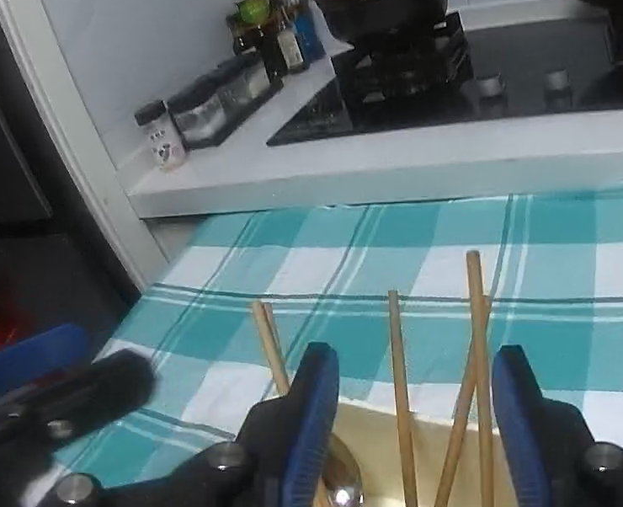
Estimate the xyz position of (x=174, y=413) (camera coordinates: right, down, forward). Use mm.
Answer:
(-135, 152, 469)

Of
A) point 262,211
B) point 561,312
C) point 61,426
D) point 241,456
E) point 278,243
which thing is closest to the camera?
point 241,456

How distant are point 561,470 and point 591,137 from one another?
494mm

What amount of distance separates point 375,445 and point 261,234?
43.4 centimetres

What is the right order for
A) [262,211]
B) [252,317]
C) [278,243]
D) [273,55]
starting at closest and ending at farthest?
[252,317], [278,243], [262,211], [273,55]

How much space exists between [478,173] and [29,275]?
3.555ft

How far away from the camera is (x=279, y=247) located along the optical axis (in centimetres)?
62.7

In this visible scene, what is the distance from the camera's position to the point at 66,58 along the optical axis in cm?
70.5

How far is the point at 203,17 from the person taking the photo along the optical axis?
95.8 centimetres

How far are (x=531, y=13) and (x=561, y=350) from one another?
2.559 ft

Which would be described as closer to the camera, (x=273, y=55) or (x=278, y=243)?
(x=278, y=243)

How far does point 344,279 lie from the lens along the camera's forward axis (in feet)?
1.748

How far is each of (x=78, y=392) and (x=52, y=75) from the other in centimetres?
70.6

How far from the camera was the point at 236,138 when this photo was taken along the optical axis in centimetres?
84.5

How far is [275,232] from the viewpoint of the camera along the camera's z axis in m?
0.656

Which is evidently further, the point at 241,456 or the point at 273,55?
the point at 273,55

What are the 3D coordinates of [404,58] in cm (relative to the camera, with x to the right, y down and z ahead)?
(13.7, -30.2, 75.3)

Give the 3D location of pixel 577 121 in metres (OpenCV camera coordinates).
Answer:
(0.293, -0.147, 0.509)

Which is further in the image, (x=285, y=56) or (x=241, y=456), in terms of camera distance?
(x=285, y=56)

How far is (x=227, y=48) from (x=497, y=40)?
551 mm

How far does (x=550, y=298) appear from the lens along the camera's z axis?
15.90 inches

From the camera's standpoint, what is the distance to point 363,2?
69.5 centimetres

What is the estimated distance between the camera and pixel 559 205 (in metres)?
0.486
